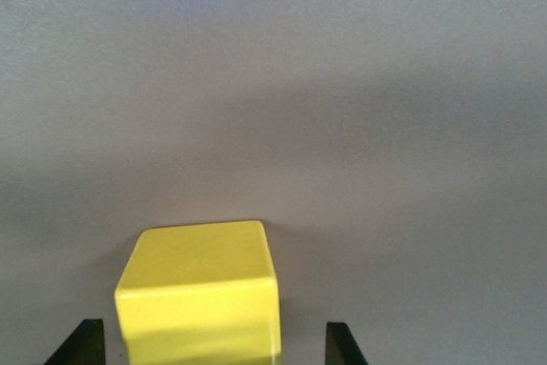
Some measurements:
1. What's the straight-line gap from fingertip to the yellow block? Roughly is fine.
40 millimeters
